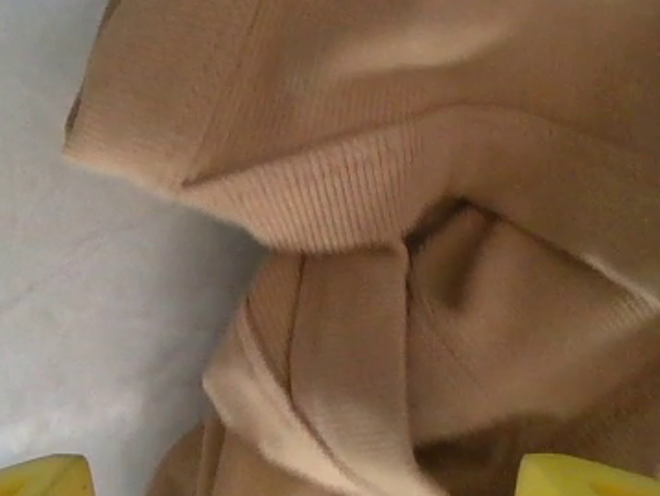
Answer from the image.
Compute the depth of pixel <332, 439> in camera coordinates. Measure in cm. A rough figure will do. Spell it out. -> sixteen centimetres
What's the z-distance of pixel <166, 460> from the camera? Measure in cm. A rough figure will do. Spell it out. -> twenty-one centimetres
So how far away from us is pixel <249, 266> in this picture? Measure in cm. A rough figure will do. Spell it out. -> twenty centimetres
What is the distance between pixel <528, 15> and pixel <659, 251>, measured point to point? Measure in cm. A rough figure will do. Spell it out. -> five centimetres
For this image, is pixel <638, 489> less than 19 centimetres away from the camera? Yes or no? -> yes
